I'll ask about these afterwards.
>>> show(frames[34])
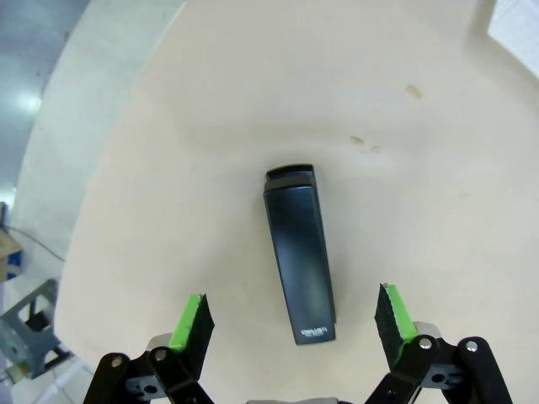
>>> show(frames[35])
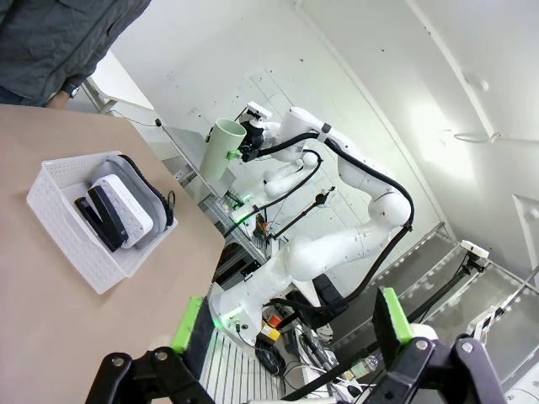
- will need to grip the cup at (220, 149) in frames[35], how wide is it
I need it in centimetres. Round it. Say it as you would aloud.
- nine centimetres
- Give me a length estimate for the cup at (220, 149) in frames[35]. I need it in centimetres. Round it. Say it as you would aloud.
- eighteen centimetres
